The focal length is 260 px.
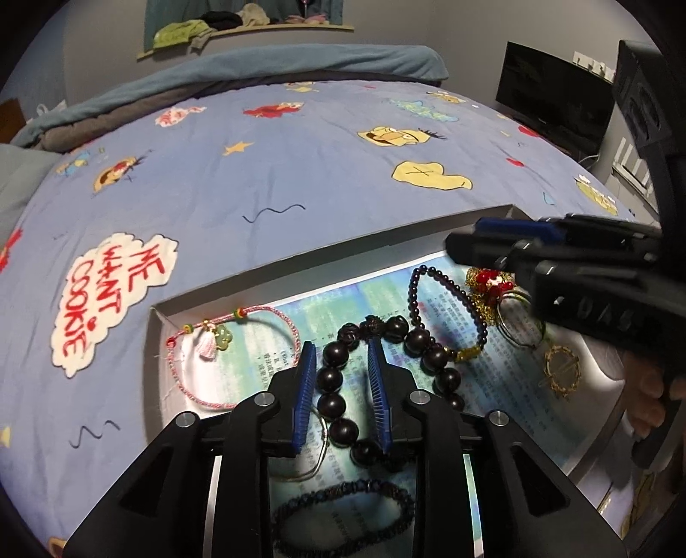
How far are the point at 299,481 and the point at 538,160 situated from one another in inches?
24.51

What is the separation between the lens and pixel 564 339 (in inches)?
5.88

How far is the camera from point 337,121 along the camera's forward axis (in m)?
0.403

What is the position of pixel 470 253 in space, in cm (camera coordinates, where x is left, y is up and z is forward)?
(-6.4, 1.5, 12.1)

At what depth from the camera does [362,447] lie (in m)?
0.107

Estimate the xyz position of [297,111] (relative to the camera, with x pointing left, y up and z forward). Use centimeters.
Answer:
(9.1, 34.2, 44.2)

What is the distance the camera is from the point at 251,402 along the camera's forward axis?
0.251 ft

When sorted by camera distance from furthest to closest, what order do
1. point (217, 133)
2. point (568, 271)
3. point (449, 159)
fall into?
point (217, 133) > point (449, 159) > point (568, 271)

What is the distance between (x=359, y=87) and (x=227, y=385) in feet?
2.726

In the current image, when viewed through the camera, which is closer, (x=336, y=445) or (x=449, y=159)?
(x=336, y=445)

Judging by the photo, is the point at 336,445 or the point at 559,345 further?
the point at 559,345

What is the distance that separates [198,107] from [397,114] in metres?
0.533

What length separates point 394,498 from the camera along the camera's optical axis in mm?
96

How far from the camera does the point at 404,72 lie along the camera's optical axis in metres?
0.772

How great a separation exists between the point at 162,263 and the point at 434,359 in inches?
8.55

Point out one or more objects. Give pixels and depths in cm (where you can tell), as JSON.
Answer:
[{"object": "dark beaded band", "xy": [343, 515]}, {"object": "tray", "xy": [265, 288], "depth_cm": 15.5}, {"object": "bed", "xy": [300, 171], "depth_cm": 27.8}, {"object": "pink cord bracelet", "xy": [239, 352]}]

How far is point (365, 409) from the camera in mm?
128

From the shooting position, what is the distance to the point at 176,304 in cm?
13.4
